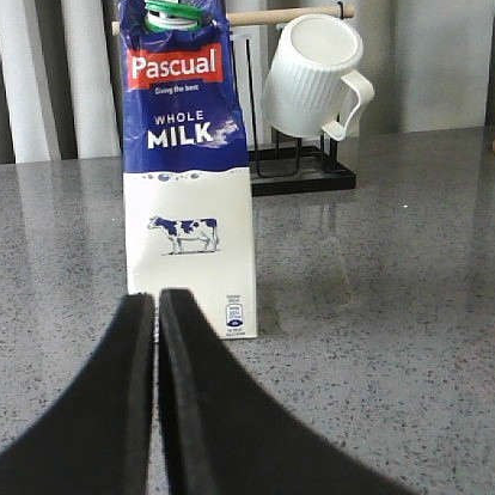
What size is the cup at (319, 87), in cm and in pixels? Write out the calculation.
Actual size: about 11.6 cm
Opposite edges: (304, 137), (341, 21)
Size in pixels = sqrt((341 - 304)^2 + (137 - 21)^2) = 122 px
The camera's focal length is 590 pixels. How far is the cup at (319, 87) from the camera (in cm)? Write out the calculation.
Depth = focal length * actual size / size in pixels = 590 * 11.6 / 122 = 56.1 cm
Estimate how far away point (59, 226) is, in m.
0.549
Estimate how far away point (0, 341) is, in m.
0.370
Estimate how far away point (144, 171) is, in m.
0.310
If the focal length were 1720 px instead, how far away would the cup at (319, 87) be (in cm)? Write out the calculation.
Depth = focal length * actual size / size in pixels = 1720 * 11.6 / 122 = 163.5 cm
